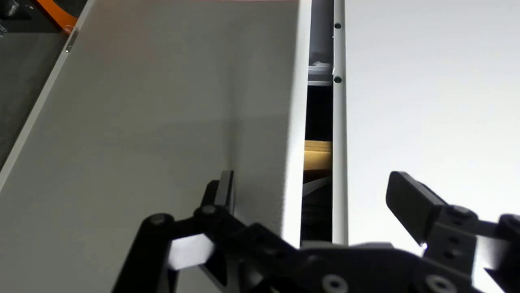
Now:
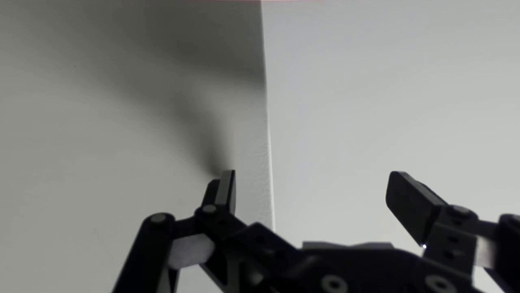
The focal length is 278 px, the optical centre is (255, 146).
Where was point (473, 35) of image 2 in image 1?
[503, 116]
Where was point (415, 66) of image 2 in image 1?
[454, 137]
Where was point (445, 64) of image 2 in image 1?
[477, 137]
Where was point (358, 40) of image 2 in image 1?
[413, 119]
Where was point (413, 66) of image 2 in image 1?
[453, 137]
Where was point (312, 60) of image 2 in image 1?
[380, 132]
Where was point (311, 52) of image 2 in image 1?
[379, 126]
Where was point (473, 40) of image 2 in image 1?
[503, 119]
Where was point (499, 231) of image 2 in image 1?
on the gripper
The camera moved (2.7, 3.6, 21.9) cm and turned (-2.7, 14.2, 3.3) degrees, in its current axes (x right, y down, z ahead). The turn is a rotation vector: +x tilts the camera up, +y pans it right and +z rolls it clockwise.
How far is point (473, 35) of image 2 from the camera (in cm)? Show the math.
Match in image 1: (503, 116)
Lens distortion: small
With the camera's turn undone = (503, 116) rotated by (2.7, -14.2, -3.3) degrees = (399, 98)
Disparity in x = 399 - 473 = -74 px
Pixels from centre = 399 - 255 = 144 px
Depth = (focal length * move right - pixels from centre * move ahead) / disparity = (278 * 2.7 - 144 * 21.9) / (-74) = (750.6 - 3153.6) / (-74) = -2403 / (-74) = 32.5 cm
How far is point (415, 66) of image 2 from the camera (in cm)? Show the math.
Match in image 1: (454, 137)
Lens distortion: small
With the camera's turn undone = (454, 137) rotated by (2.7, -14.2, -3.3) degrees = (363, 118)
Disparity in x = 363 - 415 = -52 px
Pixels from centre = 363 - 255 = 108 px
Depth = (focal length * move right - pixels from centre * move ahead) / disparity = (278 * 2.7 - 108 * 21.9) / (-52) = (750.6 - 2365.2) / (-52) = -1614.6 / (-52) = 31.0 cm
